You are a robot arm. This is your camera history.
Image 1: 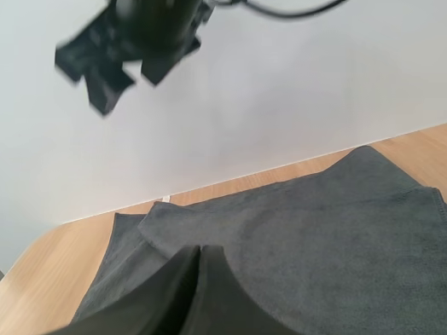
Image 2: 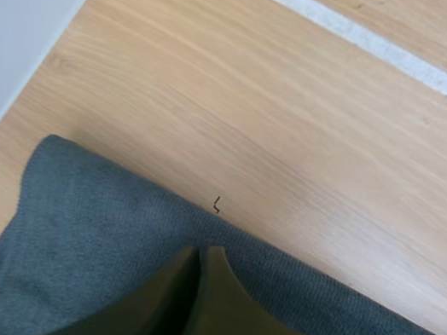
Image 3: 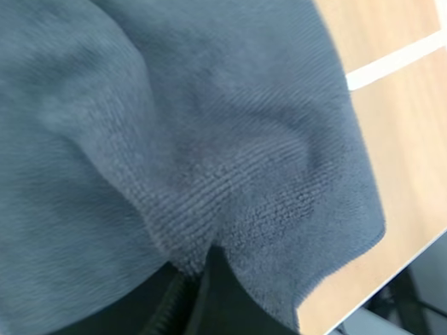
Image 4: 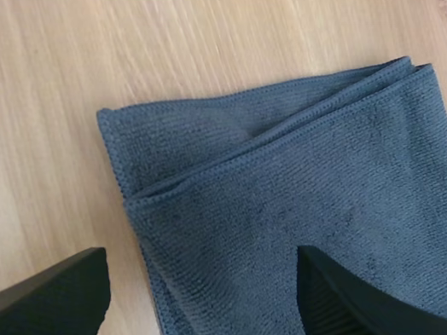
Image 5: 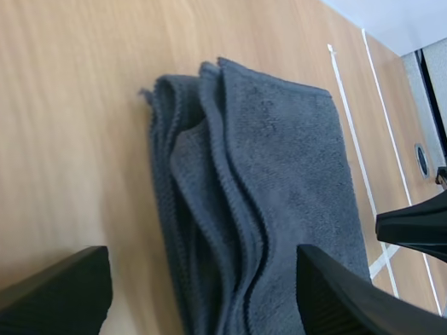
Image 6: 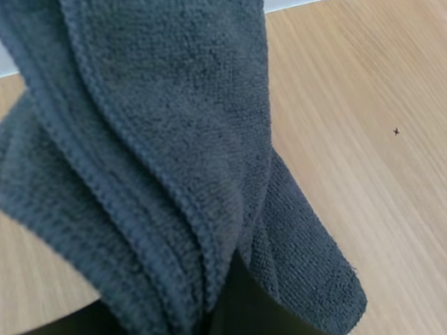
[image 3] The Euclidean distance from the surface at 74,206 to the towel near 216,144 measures 7.0 cm.
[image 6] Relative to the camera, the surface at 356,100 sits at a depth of 22.7 cm.
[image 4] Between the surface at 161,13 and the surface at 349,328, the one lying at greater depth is the surface at 161,13.
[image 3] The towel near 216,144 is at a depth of 15.8 cm.
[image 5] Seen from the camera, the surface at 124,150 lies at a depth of 13.5 cm.
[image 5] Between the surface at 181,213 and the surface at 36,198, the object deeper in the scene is the surface at 181,213.
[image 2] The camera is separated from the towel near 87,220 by 19.1 cm.
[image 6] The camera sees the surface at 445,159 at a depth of 22.2 cm.
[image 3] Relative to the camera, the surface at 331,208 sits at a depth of 17.8 cm.
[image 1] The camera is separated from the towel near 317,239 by 32.6 cm.
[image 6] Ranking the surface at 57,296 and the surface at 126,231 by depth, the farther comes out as the surface at 57,296.
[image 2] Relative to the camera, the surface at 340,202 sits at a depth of 18.1 cm.
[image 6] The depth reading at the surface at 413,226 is 20.2 cm.
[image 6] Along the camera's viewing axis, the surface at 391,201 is 20.6 cm out.
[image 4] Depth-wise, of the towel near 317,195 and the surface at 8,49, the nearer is the surface at 8,49.
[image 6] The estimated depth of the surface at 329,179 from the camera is 20.5 cm.
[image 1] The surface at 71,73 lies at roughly 23.8 cm from the camera.
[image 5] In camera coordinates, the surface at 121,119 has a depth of 13.6 cm.
